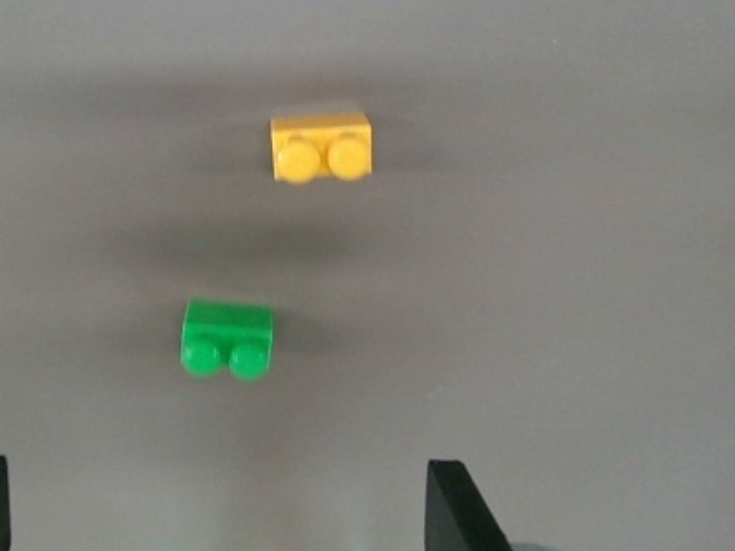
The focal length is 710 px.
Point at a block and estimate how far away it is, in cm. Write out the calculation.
Location: (319, 145)
Endpoints: (274, 151), (372, 145)
Apparent size = sqrt((372 - 274)^2 + (151 - 145)^2) = 98 px
Physical size: about 6.1 cm
Depth = focal length * physical size / apparent size = 710 * 6.1 / 98 = 44.2 cm
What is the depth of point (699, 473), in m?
0.583
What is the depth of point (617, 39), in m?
0.454
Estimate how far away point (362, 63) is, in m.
0.458
